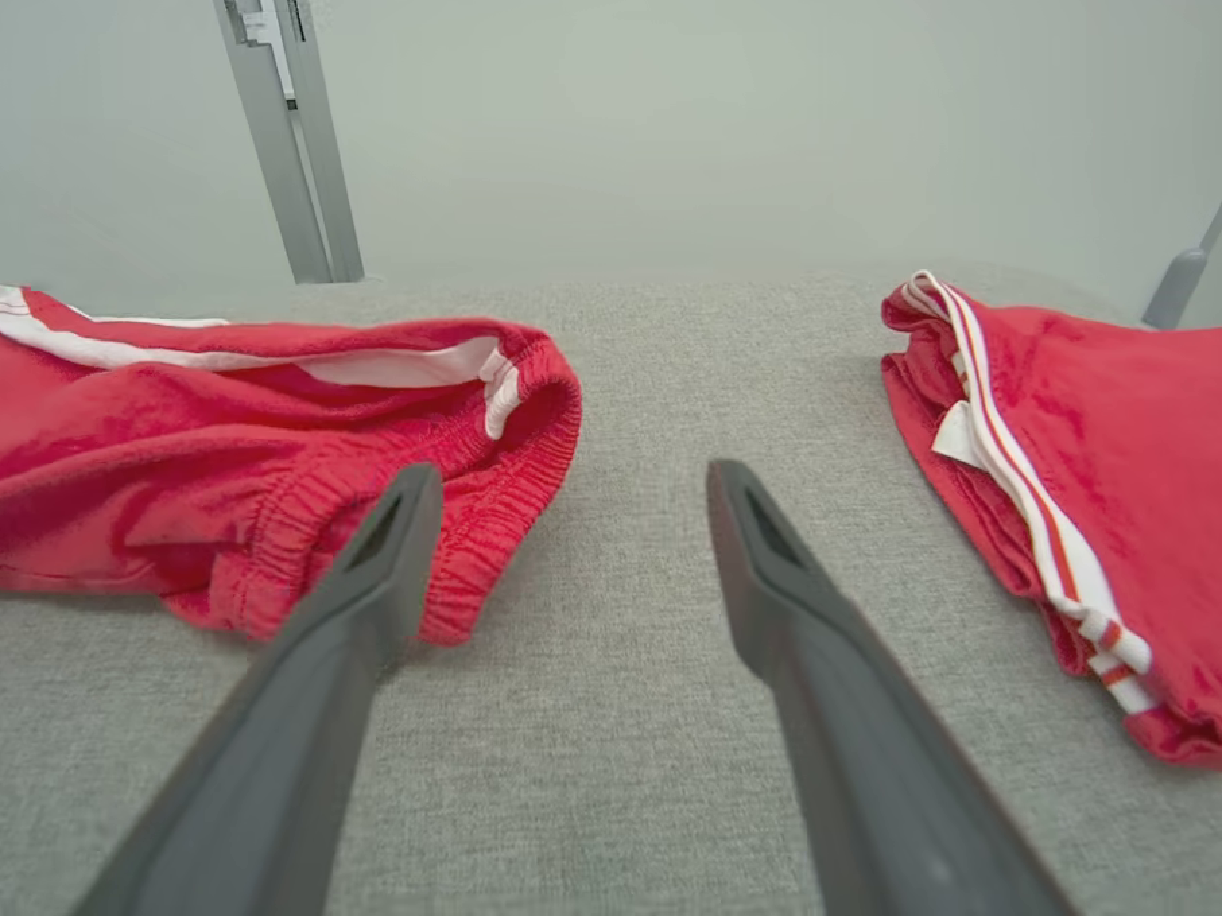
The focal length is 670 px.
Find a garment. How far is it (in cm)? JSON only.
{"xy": [131, 470], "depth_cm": 18.1}
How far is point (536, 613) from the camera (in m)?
0.20
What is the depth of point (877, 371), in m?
0.30
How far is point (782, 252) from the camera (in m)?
0.73
